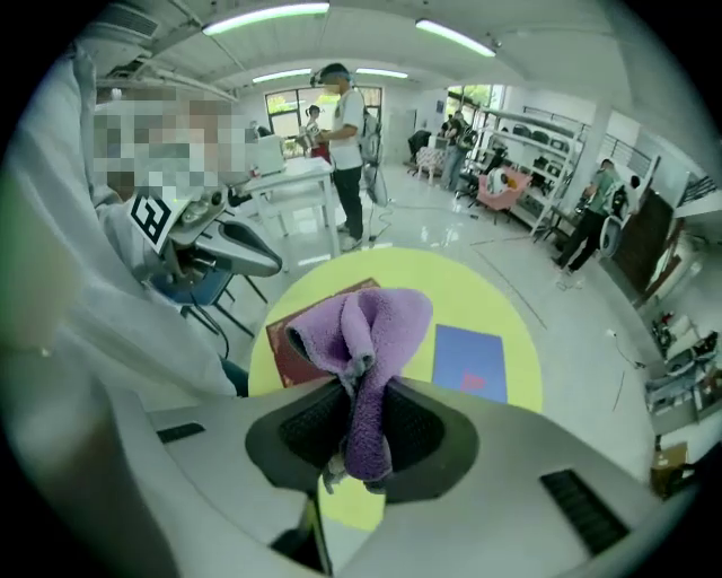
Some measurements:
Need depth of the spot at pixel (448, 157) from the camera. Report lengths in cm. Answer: 292.2
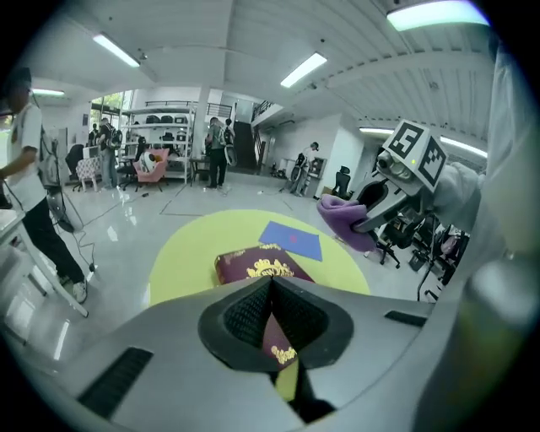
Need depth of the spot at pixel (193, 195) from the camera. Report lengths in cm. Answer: 262.9
